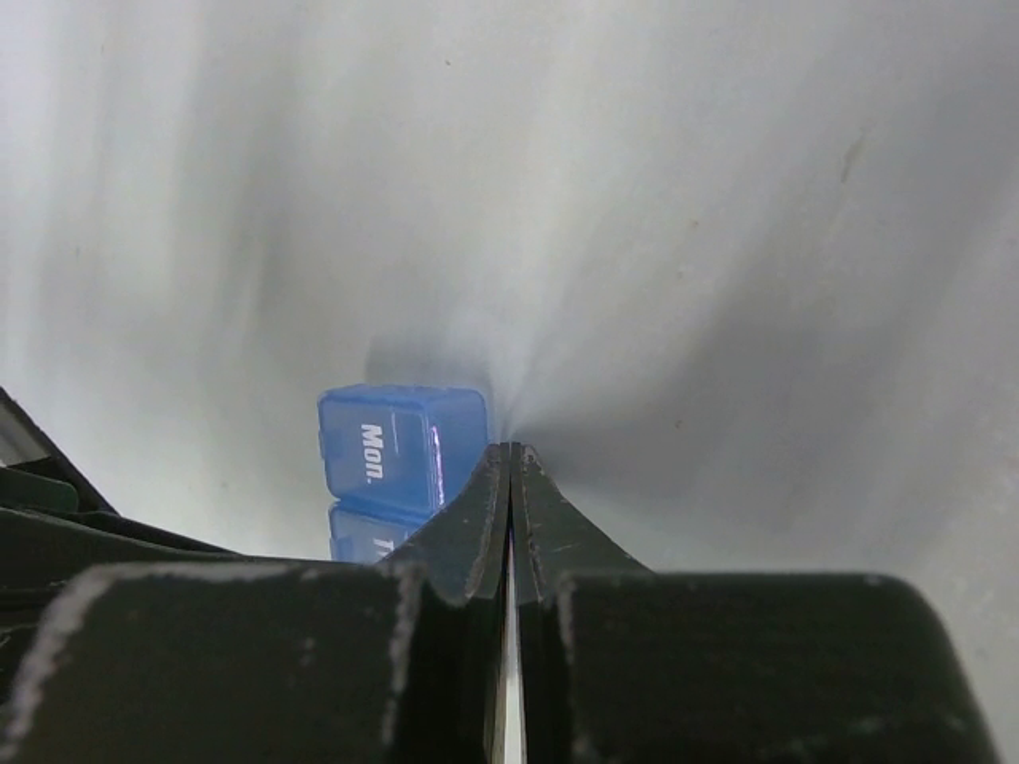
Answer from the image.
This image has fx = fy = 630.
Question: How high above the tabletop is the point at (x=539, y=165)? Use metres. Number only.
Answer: 0.000

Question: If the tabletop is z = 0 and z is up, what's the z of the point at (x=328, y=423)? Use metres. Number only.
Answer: 0.022

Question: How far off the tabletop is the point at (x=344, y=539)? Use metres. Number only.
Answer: 0.022

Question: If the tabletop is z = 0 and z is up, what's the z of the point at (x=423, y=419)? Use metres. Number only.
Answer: 0.023

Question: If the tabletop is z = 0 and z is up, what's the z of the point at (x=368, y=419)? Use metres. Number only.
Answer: 0.023

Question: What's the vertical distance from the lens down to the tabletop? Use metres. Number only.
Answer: 0.130

